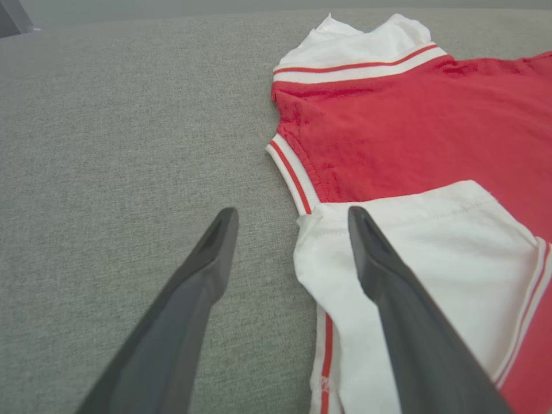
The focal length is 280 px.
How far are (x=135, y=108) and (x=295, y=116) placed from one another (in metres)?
0.119

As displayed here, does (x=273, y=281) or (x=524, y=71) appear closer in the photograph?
(x=273, y=281)

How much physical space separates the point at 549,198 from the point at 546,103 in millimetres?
110

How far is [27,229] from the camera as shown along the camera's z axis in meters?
0.160

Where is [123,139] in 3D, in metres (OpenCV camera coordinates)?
(-0.105, -0.047, 0.192)

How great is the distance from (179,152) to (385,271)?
158 millimetres

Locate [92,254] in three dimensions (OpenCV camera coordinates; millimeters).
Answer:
(-101, 26, 155)

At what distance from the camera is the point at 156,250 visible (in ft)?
0.516

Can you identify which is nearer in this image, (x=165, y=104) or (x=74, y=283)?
(x=74, y=283)

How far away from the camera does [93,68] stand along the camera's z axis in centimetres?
23.2

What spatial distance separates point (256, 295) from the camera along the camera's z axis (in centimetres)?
15.0

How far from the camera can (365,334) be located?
13.5 cm

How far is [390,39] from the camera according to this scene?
0.237 m

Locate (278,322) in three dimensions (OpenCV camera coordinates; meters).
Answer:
(0.001, 0.059, 0.145)

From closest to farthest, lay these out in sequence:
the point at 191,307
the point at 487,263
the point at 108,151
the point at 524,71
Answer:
the point at 191,307
the point at 487,263
the point at 108,151
the point at 524,71

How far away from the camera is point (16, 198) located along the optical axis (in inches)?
6.66

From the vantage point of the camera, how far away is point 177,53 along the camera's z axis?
0.246 meters

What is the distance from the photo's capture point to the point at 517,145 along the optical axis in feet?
0.664

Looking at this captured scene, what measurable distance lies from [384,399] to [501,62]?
304 millimetres

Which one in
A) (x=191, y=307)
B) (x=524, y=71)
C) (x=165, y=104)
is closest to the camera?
(x=191, y=307)

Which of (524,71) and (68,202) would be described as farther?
(524,71)

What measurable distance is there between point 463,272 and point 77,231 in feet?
0.716

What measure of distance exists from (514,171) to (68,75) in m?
0.355
